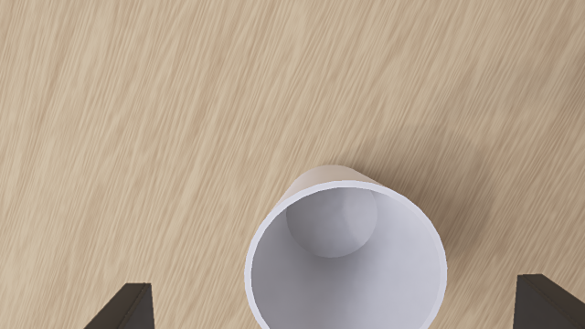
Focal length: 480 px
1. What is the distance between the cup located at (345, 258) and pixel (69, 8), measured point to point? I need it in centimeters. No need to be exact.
23
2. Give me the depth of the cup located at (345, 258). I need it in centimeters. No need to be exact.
31
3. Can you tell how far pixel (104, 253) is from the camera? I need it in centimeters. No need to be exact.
31
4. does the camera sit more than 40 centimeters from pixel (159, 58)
No.
